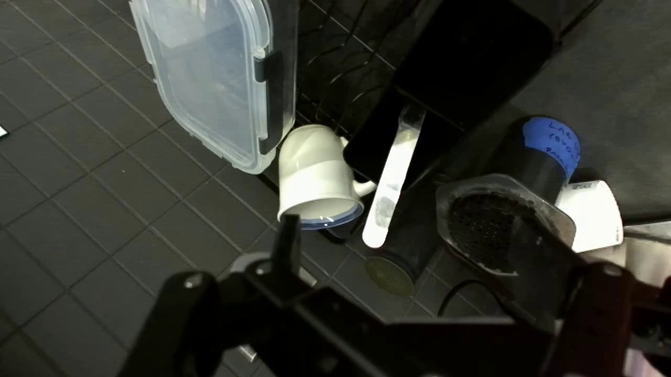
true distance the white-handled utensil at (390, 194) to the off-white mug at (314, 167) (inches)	5.0
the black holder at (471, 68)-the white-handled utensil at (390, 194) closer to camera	black holder
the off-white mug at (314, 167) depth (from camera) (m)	0.386
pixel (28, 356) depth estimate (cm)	35.1
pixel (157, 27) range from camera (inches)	13.0
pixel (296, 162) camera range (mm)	395
